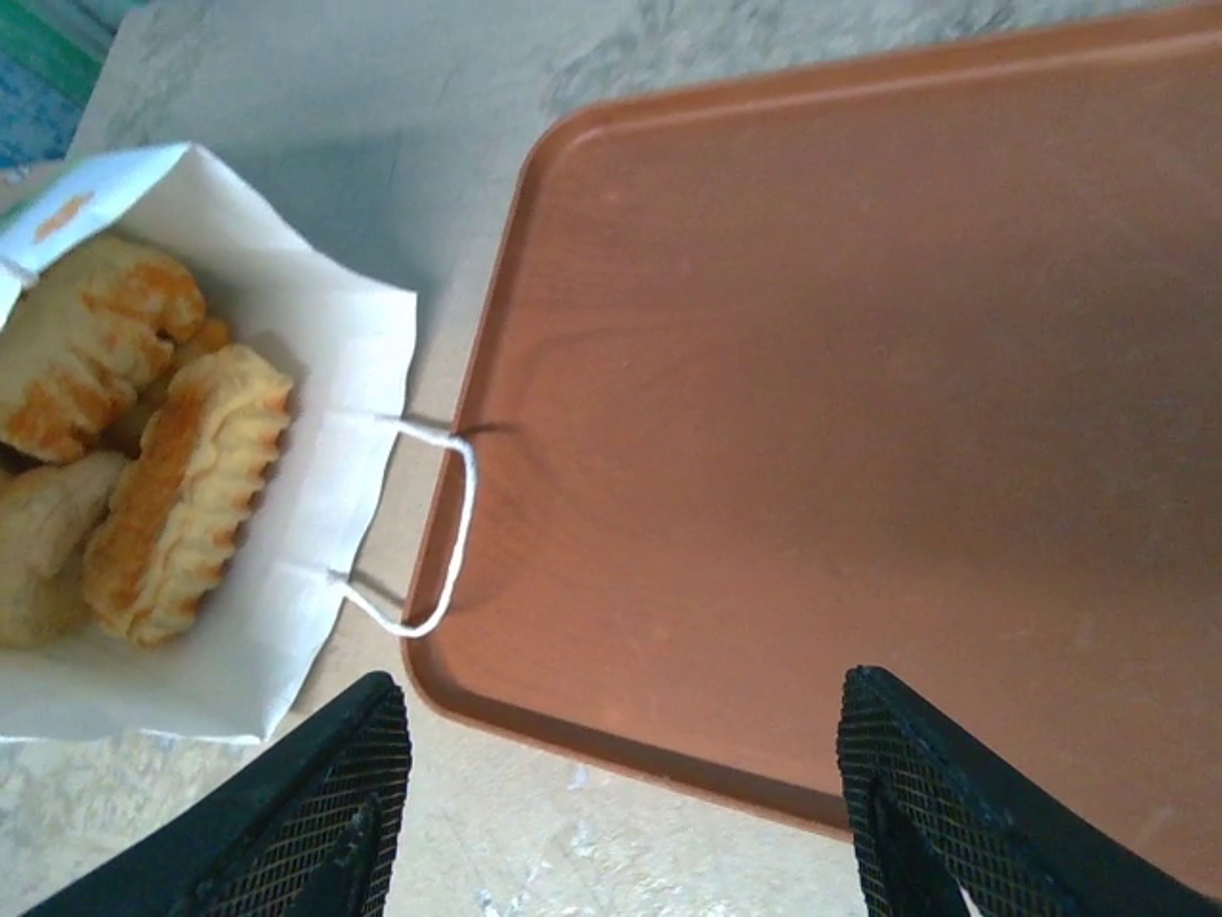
**Quick check: width of the pale golden toy bun located at (x=159, y=553), in metres?**
0.057

**Need the pale golden toy bun located at (x=159, y=553)'s length. Answer in metres.**
0.143

**Which object, the white loop handle located at (x=409, y=428) or the tray located at (x=846, y=377), has more distance to the camera?**
white loop handle

